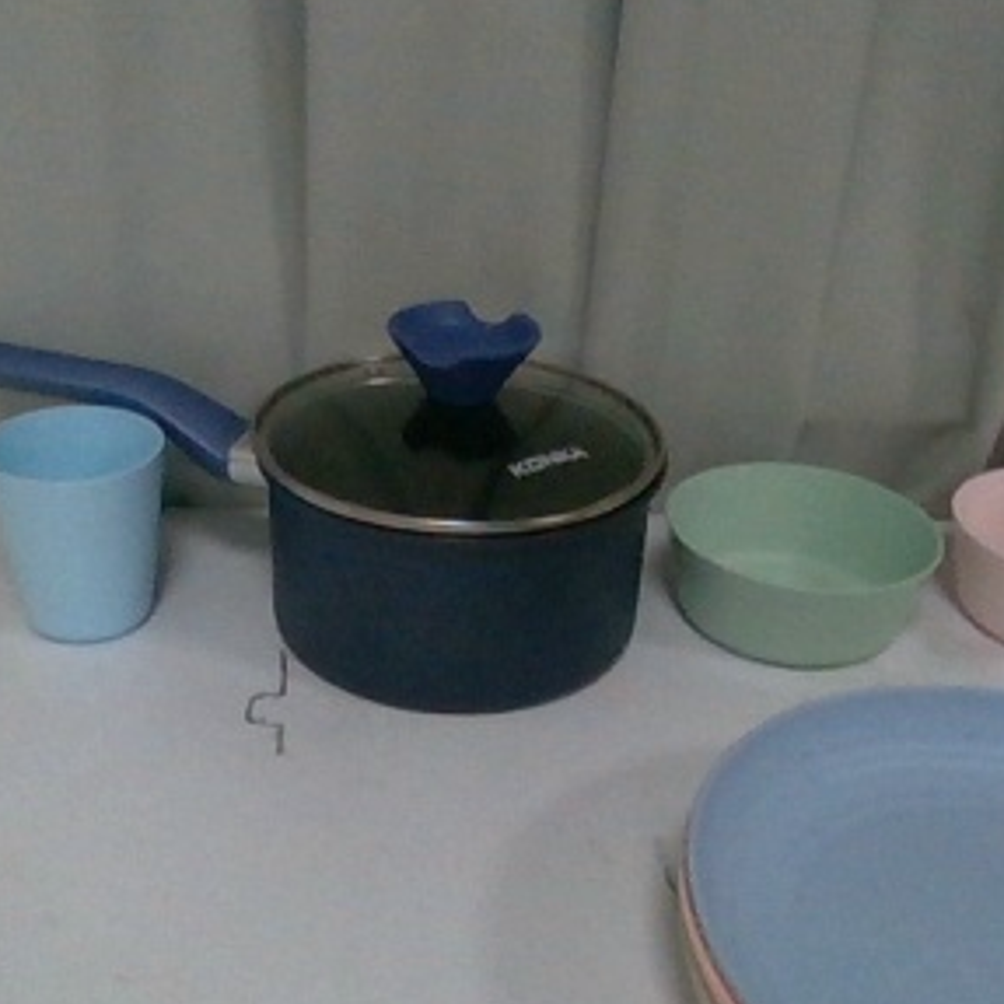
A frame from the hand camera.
Which image half, left or right, should the arm drop a lid in so it is on the other side from the part of the light blue plate seen at (x=907, y=855)?
left
If the light blue plate seen at (x=907, y=855) were pushed sideways toward the image's middle, would it go right or left?
left
